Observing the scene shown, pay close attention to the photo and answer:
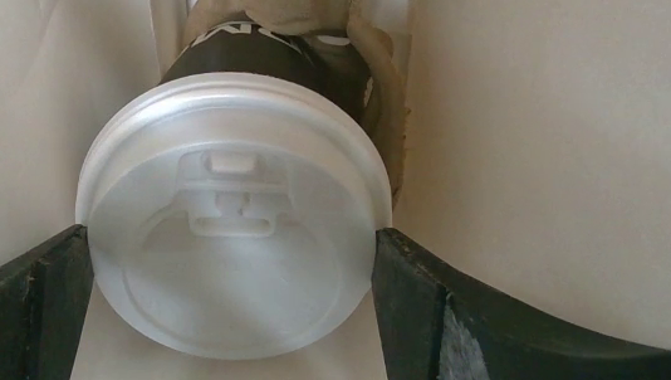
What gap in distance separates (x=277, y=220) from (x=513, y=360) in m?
0.078

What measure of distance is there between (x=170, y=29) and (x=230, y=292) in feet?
0.457

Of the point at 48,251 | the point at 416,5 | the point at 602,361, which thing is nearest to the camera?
the point at 602,361

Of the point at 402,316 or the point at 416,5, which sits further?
the point at 416,5

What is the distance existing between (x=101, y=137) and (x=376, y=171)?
7.2cm

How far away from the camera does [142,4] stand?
0.220 meters

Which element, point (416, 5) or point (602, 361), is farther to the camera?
point (416, 5)

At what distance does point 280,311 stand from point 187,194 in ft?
0.147

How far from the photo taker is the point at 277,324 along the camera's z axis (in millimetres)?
155

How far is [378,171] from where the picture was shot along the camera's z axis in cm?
14.5

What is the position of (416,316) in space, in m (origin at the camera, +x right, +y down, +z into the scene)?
(0.016, 0.025, 0.112)

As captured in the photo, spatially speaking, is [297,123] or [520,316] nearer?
[520,316]

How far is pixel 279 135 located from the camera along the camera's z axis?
13.0cm

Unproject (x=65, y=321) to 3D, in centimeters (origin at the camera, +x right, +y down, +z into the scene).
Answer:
(-6.1, 3.0, 11.8)

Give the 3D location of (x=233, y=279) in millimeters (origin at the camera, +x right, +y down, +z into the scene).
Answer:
(-28, 25, 147)

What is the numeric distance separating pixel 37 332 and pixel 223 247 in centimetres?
5.2

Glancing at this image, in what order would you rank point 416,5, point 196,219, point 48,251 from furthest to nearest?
point 416,5 → point 196,219 → point 48,251

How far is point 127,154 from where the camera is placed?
12.8 cm

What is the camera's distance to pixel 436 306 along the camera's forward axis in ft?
0.330

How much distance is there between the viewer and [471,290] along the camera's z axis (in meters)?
0.103

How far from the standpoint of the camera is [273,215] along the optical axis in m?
0.139

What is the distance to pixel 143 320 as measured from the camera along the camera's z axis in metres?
0.149
